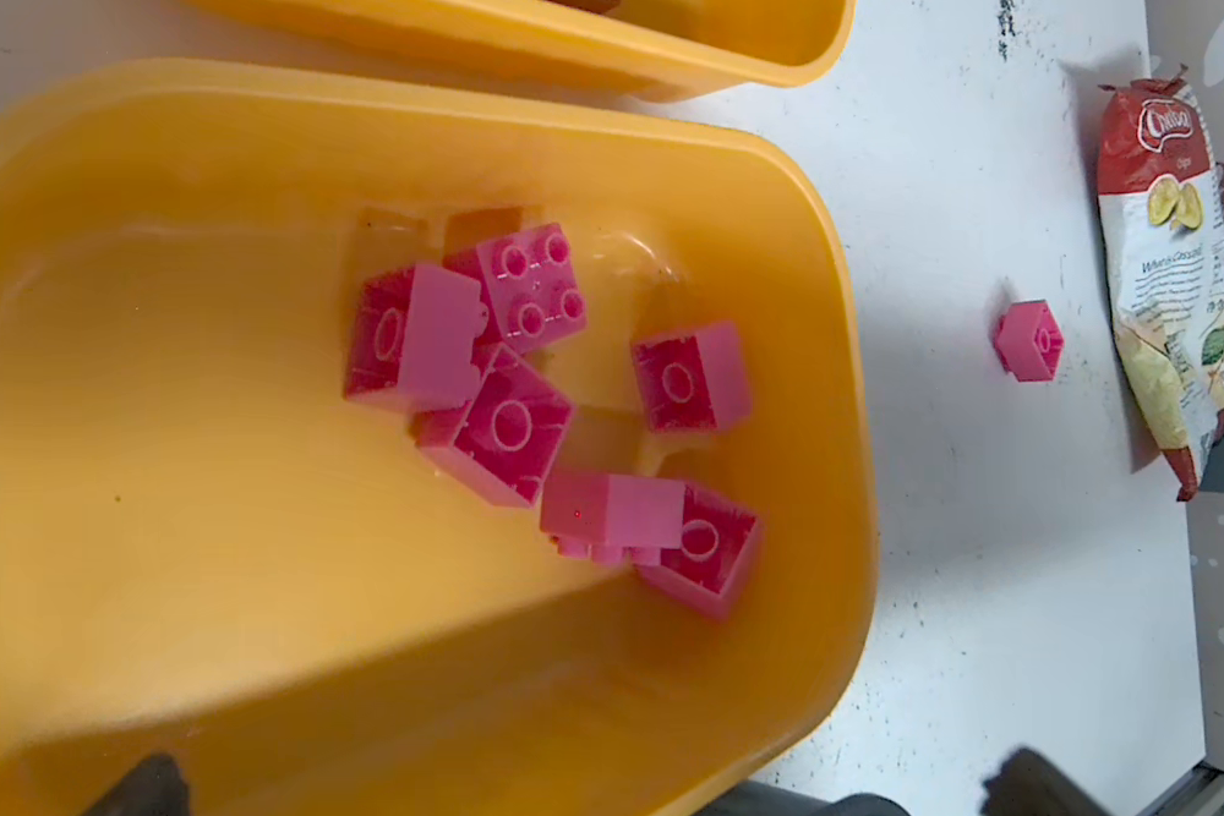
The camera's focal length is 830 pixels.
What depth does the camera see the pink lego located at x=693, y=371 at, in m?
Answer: 0.276 metres
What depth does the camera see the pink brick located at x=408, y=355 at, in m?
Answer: 0.199 metres
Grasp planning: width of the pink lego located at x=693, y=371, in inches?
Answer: 1.5 inches
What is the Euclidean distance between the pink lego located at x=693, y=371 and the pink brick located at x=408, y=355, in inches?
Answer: 4.4 inches
